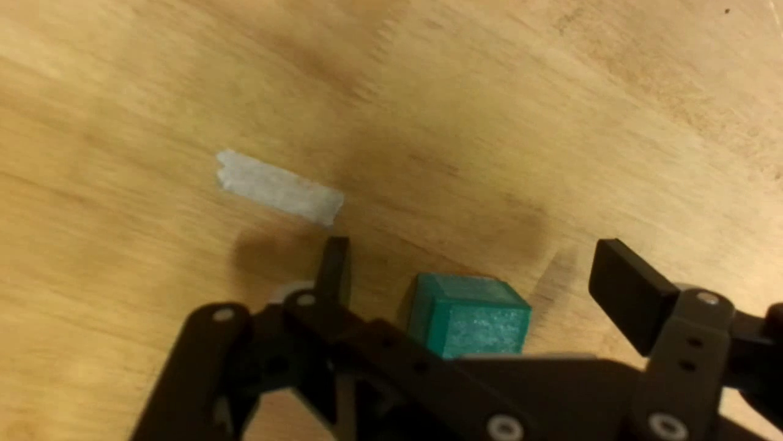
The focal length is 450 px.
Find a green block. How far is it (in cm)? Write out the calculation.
Position in the image: (477, 315)
Edge pixels: (409, 312), (529, 324)
Span in the image = √((529 - 409)² + (324 - 312)²) = 121 px
True span ≈ 4.3 cm
Distance from the camera = focal length × true span / span in the image = 450 × 4.3 / 121 = 16.0 cm
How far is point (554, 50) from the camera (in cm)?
15.5
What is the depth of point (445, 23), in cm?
14.6
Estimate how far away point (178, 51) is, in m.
0.14
